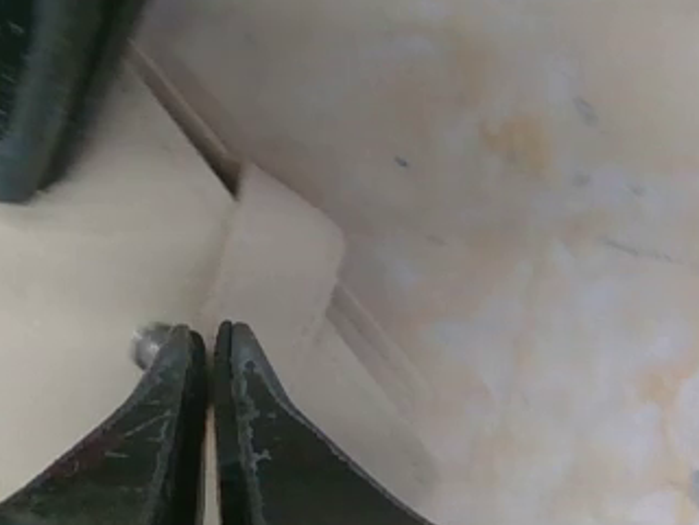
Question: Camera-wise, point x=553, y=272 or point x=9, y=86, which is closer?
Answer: point x=9, y=86

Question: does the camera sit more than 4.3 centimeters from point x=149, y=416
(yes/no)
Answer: yes

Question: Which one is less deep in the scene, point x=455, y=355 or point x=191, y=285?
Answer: point x=191, y=285

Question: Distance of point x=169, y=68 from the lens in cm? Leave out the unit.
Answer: 16.3

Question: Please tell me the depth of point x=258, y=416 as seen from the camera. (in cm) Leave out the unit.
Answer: 10.3

